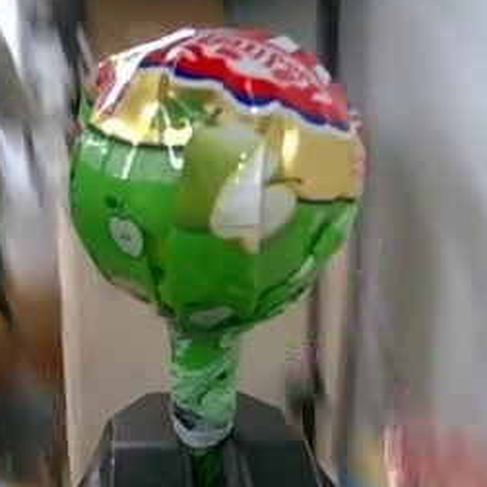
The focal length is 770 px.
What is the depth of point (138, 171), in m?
0.070
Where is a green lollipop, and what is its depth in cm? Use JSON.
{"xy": [216, 167], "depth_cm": 6.8}
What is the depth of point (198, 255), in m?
0.069
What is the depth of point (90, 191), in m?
0.073
